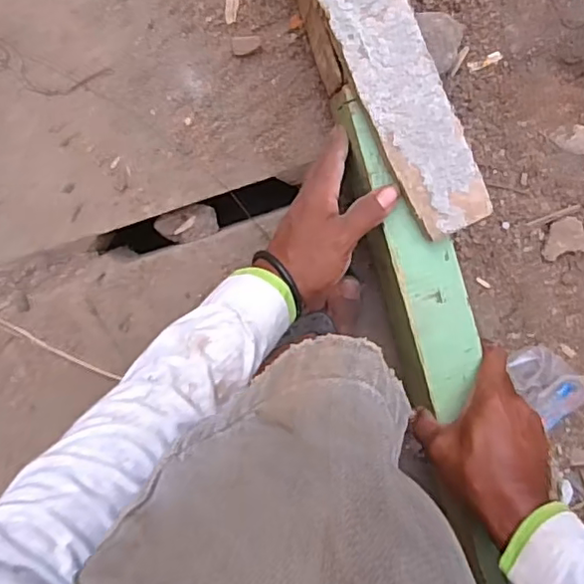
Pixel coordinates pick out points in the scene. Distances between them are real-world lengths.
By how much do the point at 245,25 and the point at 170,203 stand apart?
0.615 feet

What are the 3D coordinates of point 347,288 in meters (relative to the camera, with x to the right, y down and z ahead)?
(0.058, -0.011, 0.585)

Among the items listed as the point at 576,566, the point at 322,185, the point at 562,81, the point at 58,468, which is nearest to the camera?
the point at 58,468

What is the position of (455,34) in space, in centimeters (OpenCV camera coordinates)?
(16.0, -25.4, 52.9)

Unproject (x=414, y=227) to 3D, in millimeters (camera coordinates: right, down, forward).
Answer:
(101, -57, 474)

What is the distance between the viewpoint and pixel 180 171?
1.904 feet

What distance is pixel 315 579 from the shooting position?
0.160 meters

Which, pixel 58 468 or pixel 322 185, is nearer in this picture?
pixel 58 468

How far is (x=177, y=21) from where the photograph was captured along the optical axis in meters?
0.553

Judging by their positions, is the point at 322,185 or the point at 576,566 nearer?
the point at 576,566

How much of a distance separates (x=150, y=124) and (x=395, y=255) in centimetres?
27.1

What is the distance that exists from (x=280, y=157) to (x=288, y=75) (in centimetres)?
8.2

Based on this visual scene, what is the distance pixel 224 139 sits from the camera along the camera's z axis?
0.572 metres

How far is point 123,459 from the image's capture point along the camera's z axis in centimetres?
35.8

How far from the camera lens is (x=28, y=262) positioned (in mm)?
603

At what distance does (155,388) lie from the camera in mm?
391

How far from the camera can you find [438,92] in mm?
435

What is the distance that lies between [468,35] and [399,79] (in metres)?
0.166

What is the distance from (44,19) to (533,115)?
18.96 inches

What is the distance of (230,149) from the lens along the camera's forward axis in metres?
0.574

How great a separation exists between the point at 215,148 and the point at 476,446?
34.9 centimetres

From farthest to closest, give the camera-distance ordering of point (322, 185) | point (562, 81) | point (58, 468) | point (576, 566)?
point (562, 81) → point (322, 185) → point (576, 566) → point (58, 468)
